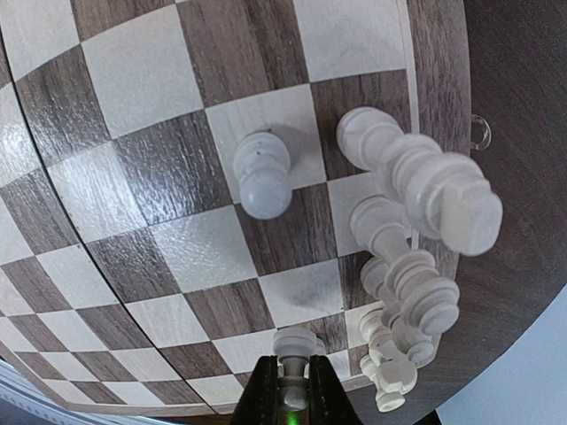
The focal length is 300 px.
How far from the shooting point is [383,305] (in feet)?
0.406

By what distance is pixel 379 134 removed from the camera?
0.228 ft

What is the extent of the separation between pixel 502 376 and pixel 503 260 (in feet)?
0.777

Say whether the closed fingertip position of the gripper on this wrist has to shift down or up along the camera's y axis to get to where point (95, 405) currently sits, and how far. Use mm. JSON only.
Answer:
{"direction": "down", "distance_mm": 84}

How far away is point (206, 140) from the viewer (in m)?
0.081

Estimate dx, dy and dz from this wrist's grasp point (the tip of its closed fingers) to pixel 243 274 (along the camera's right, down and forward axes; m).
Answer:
(-0.018, -0.031, 0.013)

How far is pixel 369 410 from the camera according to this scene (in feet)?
0.792

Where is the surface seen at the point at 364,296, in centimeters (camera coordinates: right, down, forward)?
(3.2, 3.6, 11.9)

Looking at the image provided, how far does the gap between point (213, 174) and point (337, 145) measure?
0.123 ft

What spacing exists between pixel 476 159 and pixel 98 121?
15.3cm

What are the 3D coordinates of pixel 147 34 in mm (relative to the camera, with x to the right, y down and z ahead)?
(-37, -46, 64)

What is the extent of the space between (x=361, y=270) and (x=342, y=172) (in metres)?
0.041

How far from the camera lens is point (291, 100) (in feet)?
0.258

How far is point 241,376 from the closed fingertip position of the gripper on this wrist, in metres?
0.061

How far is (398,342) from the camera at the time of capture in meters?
0.083

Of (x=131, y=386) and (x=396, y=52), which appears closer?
(x=396, y=52)

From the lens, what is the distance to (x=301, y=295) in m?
0.114

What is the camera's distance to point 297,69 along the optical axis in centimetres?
7.5

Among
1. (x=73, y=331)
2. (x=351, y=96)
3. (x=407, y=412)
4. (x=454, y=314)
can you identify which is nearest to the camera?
(x=454, y=314)

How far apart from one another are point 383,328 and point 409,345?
1.62 inches

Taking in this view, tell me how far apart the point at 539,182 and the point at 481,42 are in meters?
0.096

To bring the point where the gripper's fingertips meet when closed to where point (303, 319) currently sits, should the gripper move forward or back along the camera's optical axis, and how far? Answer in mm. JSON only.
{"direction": "forward", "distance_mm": 29}

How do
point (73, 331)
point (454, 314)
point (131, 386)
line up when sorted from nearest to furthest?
point (454, 314) → point (73, 331) → point (131, 386)

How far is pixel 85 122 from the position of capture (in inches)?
2.84

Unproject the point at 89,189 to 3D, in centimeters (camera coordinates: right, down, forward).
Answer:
(-6.4, -0.7, 8.2)

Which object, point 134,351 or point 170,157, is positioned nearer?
point 170,157
